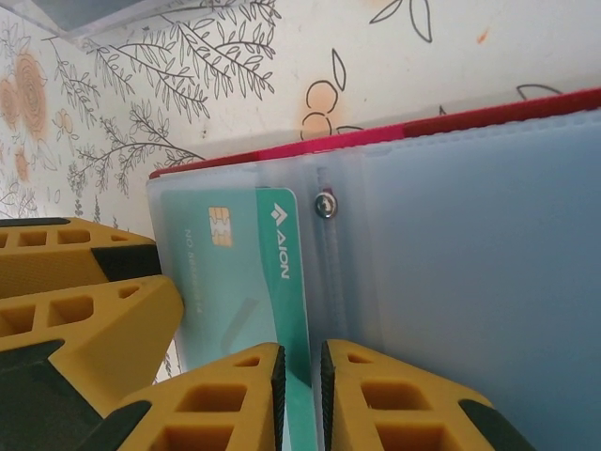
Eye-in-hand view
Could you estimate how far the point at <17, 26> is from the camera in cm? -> roughly 19.8 centimeters
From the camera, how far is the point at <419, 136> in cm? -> roughly 7.0 centimeters
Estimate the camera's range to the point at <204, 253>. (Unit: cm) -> roughly 11.0 centimeters
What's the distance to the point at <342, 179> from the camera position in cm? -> roughly 7.9 centimeters
